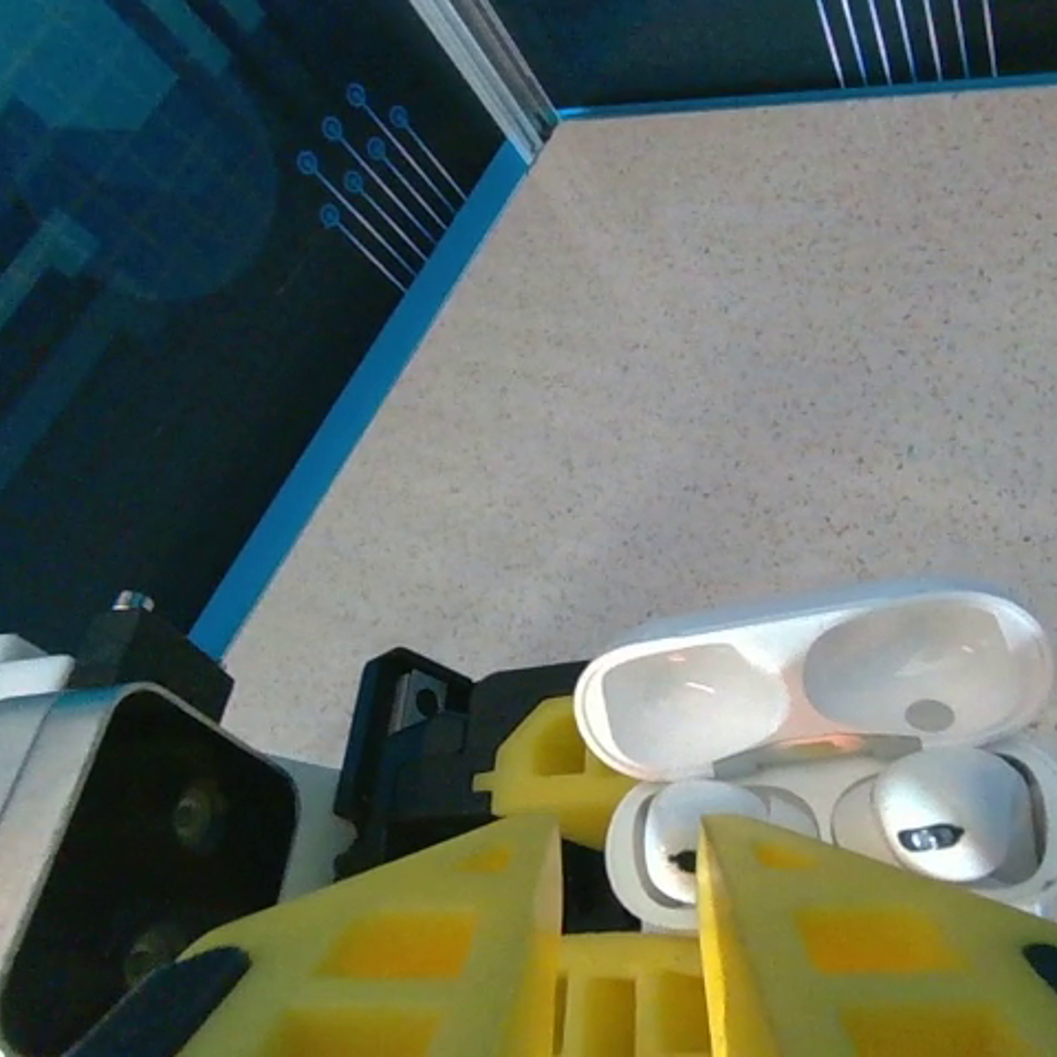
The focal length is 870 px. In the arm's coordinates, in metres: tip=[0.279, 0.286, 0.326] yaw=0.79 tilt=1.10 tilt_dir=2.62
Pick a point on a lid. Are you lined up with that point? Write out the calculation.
Lid: at (789, 685)
Going straight down, the gripper lands at: (1002, 1028)
Error right in the picture ≈ 0.016 m (as if seen from straight overhead; perspective puts the point's pixel left of the landing spot)
Error up in the picture ≈ 0.022 m
Picture right, in the arm's axes = (cos(yaw), sin(yaw)) = (cos(0.79), sin(0.79)) = (0.704, 0.710)
Picture up, in the arm's axes = (-sin(yaw), cos(yaw)) = (-0.710, 0.704)
Move = error right × picture right + error up × picture up = 0.016 × (0.704, 0.710) + 0.022 × (-0.710, 0.704) = (-0.004, 0.027) m
Target = tip + move = (0.279, 0.286) + (-0.004, 0.027) = (0.275, 0.313) m
Distance to move = √((-0.004)² + 0.027²) = 0.027 m
Lined up (within 0.02 m)? 0.027 ≥ 0.02, so no
